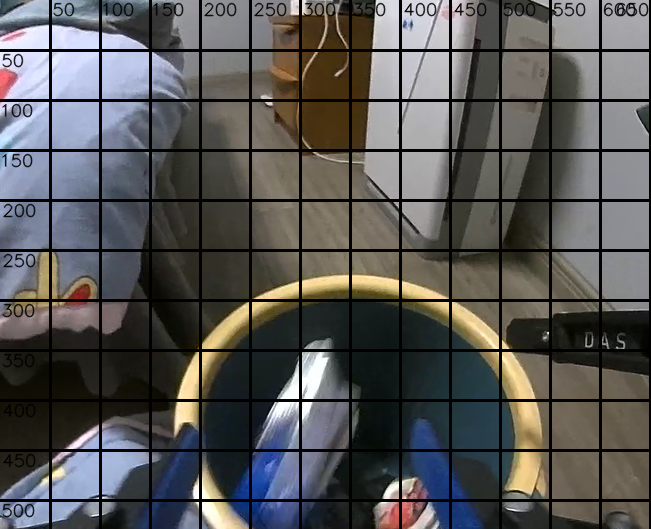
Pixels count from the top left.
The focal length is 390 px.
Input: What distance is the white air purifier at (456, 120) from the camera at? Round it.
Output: 26 inches
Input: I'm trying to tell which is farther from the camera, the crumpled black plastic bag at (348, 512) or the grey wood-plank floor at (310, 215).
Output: the grey wood-plank floor
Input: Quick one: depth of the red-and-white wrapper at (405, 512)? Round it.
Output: 12 inches
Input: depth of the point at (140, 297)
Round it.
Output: 15 inches
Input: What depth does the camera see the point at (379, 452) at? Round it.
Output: 18 inches
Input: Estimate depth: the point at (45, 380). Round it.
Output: 21 inches
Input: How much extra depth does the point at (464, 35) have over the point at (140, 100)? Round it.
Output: 12 inches
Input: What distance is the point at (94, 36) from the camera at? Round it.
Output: 13 inches
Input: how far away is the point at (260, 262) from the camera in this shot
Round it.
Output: 32 inches
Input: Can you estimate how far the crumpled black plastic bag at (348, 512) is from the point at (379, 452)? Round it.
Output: 4 inches
